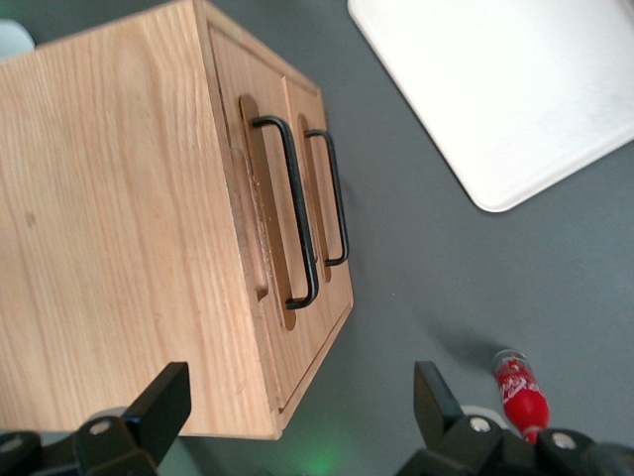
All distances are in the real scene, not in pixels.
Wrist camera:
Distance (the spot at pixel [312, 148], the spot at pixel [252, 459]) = 23.9in
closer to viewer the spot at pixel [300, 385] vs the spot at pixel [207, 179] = the spot at pixel [207, 179]
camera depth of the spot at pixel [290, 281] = 13.6in
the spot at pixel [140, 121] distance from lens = 11.1in
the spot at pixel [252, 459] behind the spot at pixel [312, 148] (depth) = 10.0in
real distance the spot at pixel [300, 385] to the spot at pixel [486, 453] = 11.5in
